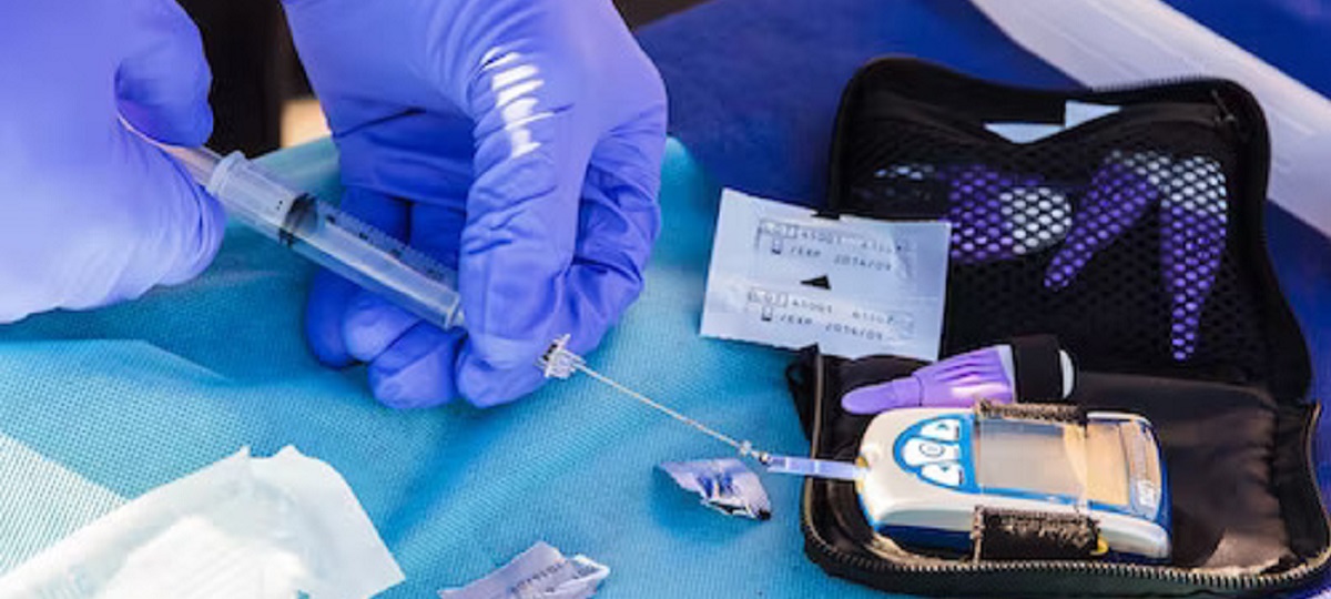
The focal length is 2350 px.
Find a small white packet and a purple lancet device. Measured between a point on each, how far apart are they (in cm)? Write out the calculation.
Small white packet: at (824, 280), depth ≈ 72.6 cm
Purple lancet device: at (953, 382), depth ≈ 66.9 cm
Difference across the image ≈ 4.4 cm
Depth difference = 72.6 - 66.9 = 5.7 cm
Straight-line distance = √(difference across the image² + depth difference²) = √(4.4² + 5.7²) = 7.2 cm
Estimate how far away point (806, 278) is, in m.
0.727
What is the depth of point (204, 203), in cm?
64.6
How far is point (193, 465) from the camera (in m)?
0.626
